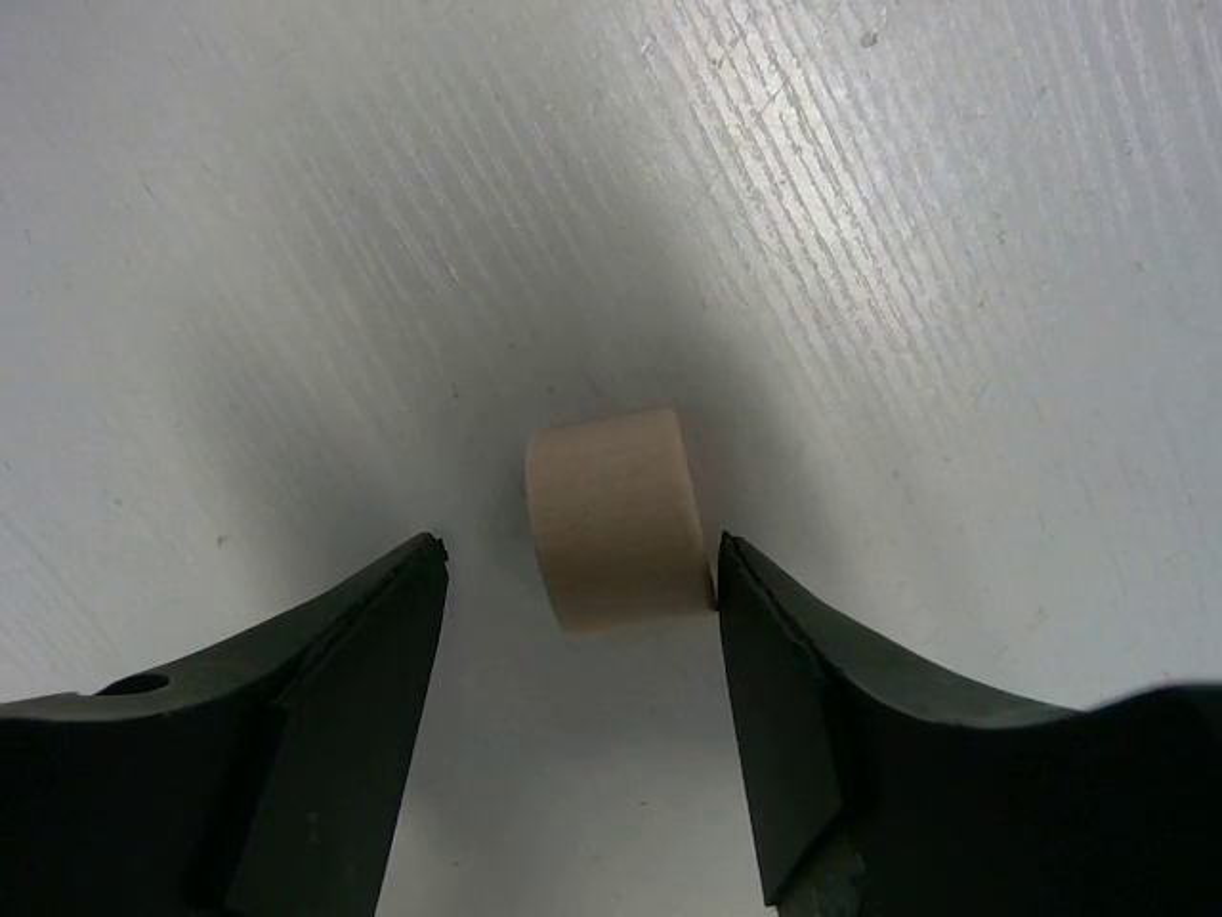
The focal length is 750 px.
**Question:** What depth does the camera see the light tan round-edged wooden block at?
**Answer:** 13.1 cm.

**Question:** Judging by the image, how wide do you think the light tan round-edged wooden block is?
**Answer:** 2.8 cm.

